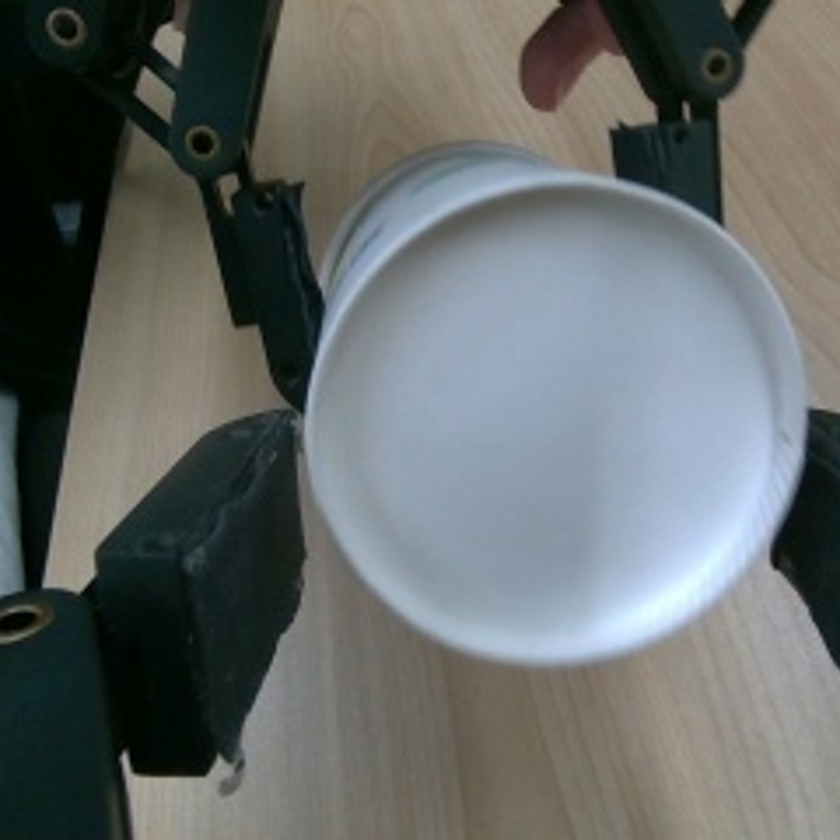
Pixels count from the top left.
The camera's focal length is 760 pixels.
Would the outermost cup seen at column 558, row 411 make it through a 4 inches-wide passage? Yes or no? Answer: Yes
